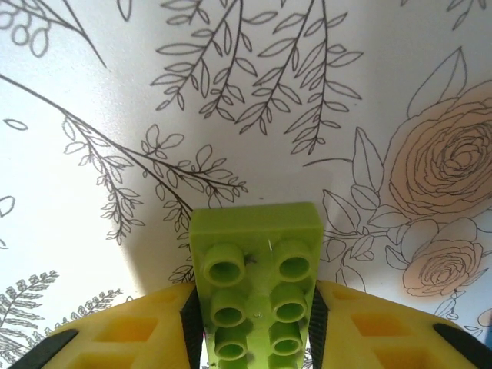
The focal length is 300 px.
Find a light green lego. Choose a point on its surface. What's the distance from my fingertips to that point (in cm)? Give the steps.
Where the fingertips would meet: pixel (254, 294), depth ≈ 9.4 cm
Light green lego: pixel (255, 254), depth ≈ 7.3 cm
Ahead = object depth - fingertip depth = 7.3 - 9.4 = -2.1 cm
Right of the fingertips ≈ 0.0 cm
Down from the fingertips ≈ -1.8 cm
Distance = sqrt(ahead^2 + right^2 + down^2) = sqrt((-2.1)^2 + 0.0^2 + (-1.8)^2) = 2.8 cm
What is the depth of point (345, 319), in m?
0.07
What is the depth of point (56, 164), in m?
0.07
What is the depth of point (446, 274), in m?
0.10
